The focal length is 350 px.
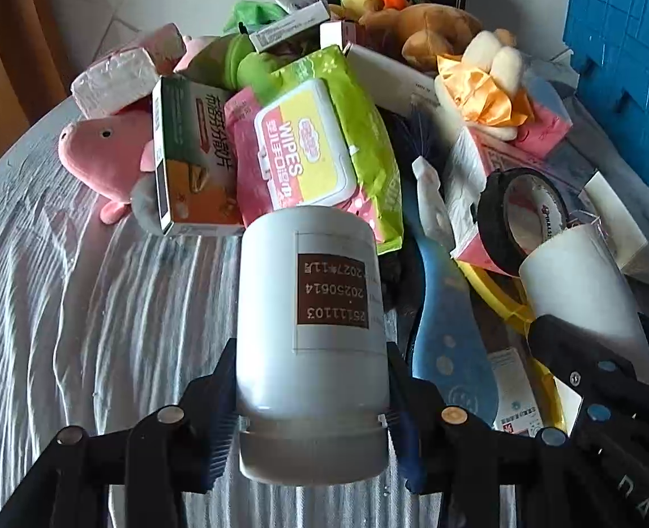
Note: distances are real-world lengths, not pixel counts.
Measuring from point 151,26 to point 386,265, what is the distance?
74.1 centimetres

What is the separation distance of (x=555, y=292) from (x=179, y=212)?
0.208 meters

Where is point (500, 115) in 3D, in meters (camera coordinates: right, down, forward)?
(0.113, -0.093, 0.188)

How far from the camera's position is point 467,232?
7.34 inches

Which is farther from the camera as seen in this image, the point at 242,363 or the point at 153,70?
the point at 153,70

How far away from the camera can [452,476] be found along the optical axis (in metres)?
0.059

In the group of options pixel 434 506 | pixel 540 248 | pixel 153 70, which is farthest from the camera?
pixel 153 70

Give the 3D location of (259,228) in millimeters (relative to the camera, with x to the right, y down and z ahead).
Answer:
(-19, -10, 100)

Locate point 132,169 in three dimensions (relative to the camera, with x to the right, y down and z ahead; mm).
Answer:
(-162, -80, 256)

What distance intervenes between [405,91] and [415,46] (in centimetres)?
5.1

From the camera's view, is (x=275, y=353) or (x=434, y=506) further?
(x=434, y=506)

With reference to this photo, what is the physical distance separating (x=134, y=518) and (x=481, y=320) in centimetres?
20.4

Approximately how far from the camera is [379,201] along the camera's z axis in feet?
0.659

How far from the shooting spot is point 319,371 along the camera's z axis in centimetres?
8.2

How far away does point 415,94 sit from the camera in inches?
9.59

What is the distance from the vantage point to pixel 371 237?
0.108m

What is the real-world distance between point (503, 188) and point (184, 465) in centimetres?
16.7

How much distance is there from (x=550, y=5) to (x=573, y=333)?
83.9 centimetres

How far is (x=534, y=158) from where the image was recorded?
21.0 centimetres

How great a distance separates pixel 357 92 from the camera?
0.210 metres

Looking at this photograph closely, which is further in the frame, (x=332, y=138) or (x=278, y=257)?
(x=332, y=138)

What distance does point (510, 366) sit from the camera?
178 mm

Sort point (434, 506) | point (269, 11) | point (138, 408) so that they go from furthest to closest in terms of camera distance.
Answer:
point (269, 11)
point (138, 408)
point (434, 506)
